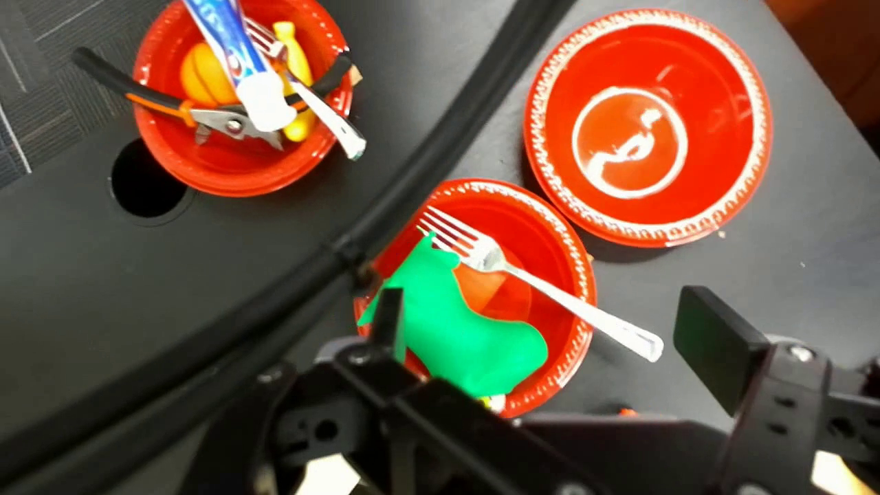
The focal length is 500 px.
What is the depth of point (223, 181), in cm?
37.8
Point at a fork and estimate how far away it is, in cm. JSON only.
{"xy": [459, 239], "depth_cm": 36.7}
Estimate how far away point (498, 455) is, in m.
0.08
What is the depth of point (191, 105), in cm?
38.5
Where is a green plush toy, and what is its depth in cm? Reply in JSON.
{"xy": [481, 351], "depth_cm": 32.6}
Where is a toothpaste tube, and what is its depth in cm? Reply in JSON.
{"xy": [255, 98], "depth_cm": 35.7}
